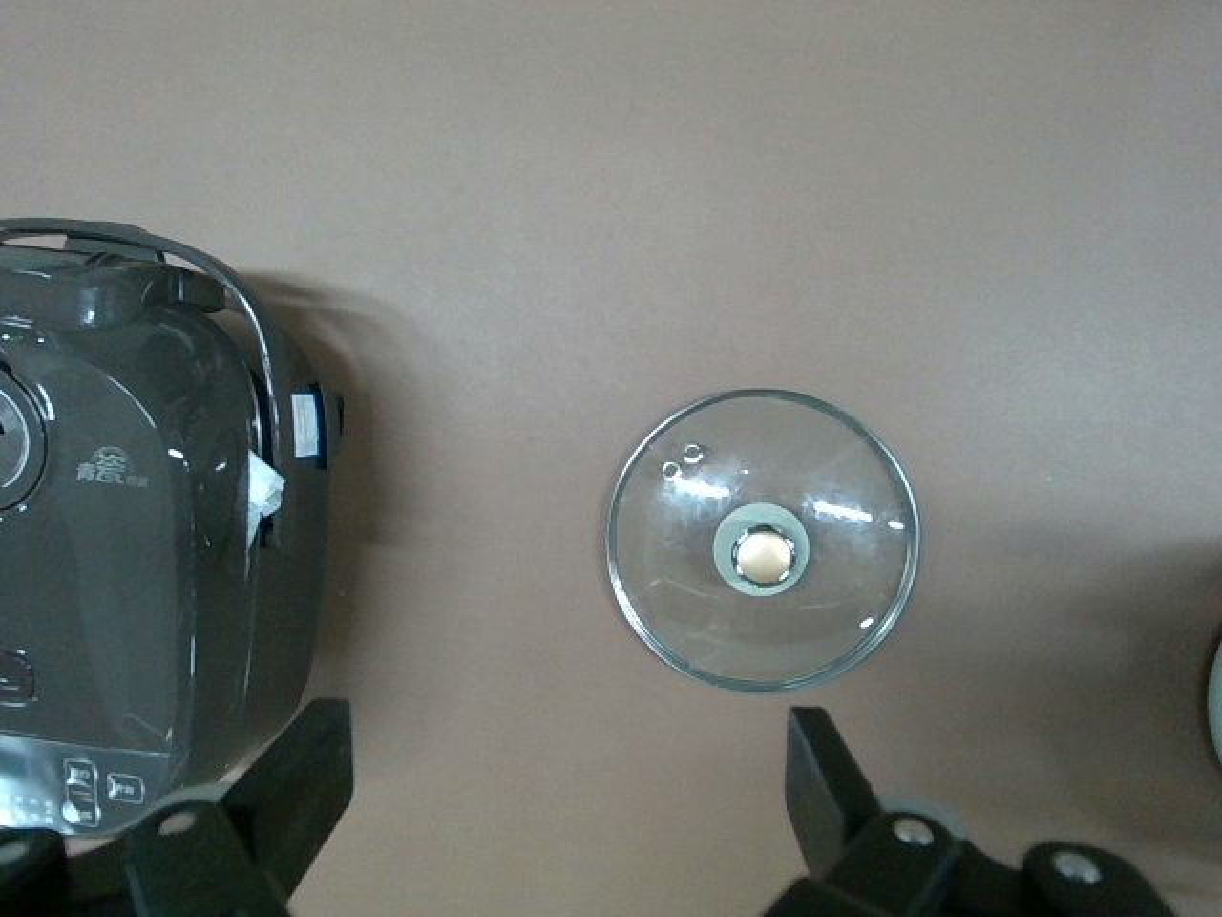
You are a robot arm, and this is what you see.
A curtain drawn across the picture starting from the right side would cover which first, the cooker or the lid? the lid
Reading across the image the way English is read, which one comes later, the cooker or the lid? the lid
